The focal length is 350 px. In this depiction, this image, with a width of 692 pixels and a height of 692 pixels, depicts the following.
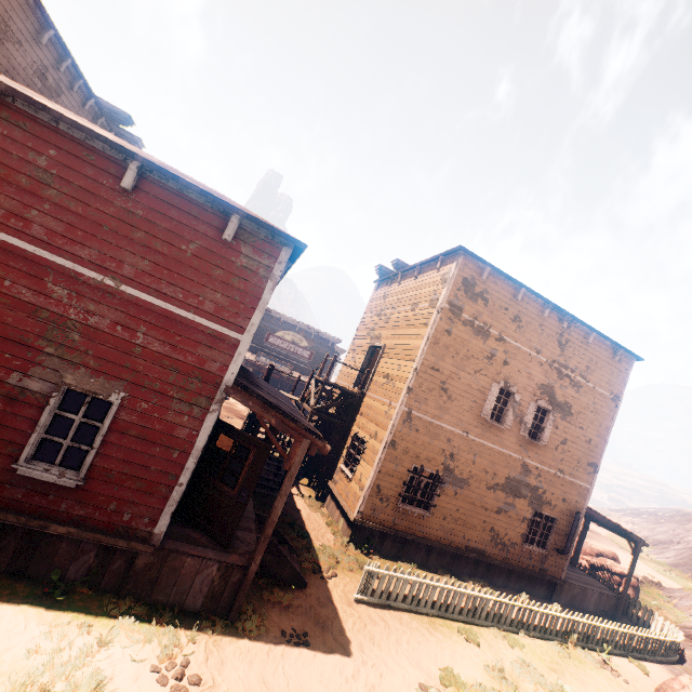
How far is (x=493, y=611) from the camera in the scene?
10.4 m

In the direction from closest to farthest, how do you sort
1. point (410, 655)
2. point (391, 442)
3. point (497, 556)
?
point (410, 655), point (391, 442), point (497, 556)

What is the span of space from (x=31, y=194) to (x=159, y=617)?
24.1 ft

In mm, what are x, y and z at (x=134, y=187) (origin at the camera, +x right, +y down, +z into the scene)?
(-3666, -2747, 6000)

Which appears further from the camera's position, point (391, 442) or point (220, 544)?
point (391, 442)

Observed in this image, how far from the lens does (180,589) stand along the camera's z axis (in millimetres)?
6340

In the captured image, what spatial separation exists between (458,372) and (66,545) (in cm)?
1151

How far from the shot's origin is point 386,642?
25.5 ft

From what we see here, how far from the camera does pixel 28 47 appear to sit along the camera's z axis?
9.69 meters

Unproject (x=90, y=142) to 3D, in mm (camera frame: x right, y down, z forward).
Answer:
(-4255, -3392, 5758)

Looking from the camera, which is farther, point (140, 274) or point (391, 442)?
point (391, 442)

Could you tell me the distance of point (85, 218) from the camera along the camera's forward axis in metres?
5.79

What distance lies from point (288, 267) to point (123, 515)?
579cm

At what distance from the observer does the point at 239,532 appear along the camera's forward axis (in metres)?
7.78

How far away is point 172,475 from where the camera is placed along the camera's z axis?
6277mm

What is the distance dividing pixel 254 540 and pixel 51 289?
631cm

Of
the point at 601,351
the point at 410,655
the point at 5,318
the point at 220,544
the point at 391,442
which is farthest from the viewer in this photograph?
the point at 601,351

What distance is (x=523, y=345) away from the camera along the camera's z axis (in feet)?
44.7

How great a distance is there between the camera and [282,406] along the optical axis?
803cm

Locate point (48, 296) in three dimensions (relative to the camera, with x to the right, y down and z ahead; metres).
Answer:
(-4.87, -0.80, 5.66)

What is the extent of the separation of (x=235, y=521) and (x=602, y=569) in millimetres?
21927

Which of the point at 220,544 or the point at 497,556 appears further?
the point at 497,556

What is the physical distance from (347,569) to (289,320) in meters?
26.3
